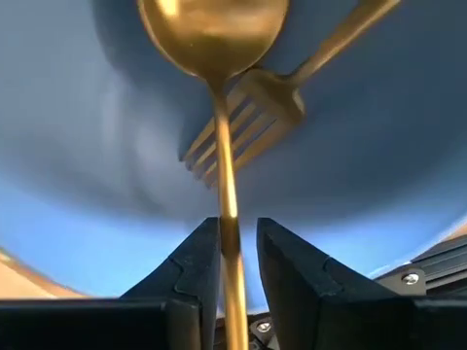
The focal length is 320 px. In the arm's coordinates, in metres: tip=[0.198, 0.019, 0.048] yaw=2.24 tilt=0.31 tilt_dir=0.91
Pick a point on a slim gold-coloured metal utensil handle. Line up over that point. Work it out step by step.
Slim gold-coloured metal utensil handle: pixel (229, 210)
Spot straight below the gripper: (243, 229)
Gap right in the picture ≈ -0.006 m
Gap up in the picture ≈ 0.009 m
Picture right, in the arm's axes = (cos(yaw), sin(yaw)) = (cos(2.24), sin(2.24)) = (-0.620, 0.784)
Picture up, in the arm's axes = (-sin(yaw), cos(yaw)) = (-0.784, -0.620)
Move = gap right × picture right + gap up × picture up = -0.006 × (-0.620, 0.784) + 0.009 × (-0.784, -0.620) = (-0.003, -0.010) m
Goal = tip + move = (0.198, 0.019) + (-0.003, -0.010) = (0.195, 0.009) m
Length of the move = √((-0.003)² + (-0.010)²) = 0.010 m
Lined up to begin with (within 0.02 m)? 0.010 < 0.02, so yes
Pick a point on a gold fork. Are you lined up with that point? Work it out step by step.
Gold fork: pixel (269, 88)
Spot straight below the gripper: (243, 229)
Gap right in the picture ≈ 0.012 m
Gap up in the picture ≈ 0.036 m
Picture right, in the arm's axes = (cos(yaw), sin(yaw)) = (cos(2.24), sin(2.24)) = (-0.620, 0.784)
Picture up, in the arm's axes = (-sin(yaw), cos(yaw)) = (-0.784, -0.620)
Move = gap right × picture right + gap up × picture up = 0.012 × (-0.620, 0.784) + 0.036 × (-0.784, -0.620) = (-0.036, -0.013) m
Goal = tip + move = (0.198, 0.019) + (-0.036, -0.013) = (0.162, 0.006) m
Length of the move = √((-0.036)² + (-0.013)²) = 0.038 m
Lined up (within 0.02 m)? 0.038 ≥ 0.02, so no
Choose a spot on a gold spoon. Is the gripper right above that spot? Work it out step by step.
Gold spoon: pixel (213, 35)
Spot straight below the gripper: (243, 229)
Gap right in the picture ≈ -0.008 m
Gap up in the picture ≈ 0.055 m
Picture right, in the arm's axes = (cos(yaw), sin(yaw)) = (cos(2.24), sin(2.24)) = (-0.620, 0.784)
Picture up, in the arm's axes = (-sin(yaw), cos(yaw)) = (-0.784, -0.620)
Move = gap right × picture right + gap up × picture up = -0.008 × (-0.620, 0.784) + 0.055 × (-0.784, -0.620) = (-0.038, -0.040) m
Goal = tip + move = (0.198, 0.019) + (-0.038, -0.040) = (0.160, -0.021) m
Length of the move = √((-0.038)² + (-0.040)²) = 0.055 m
Lined up (within 0.02 m)? 0.055 ≥ 0.02, so no
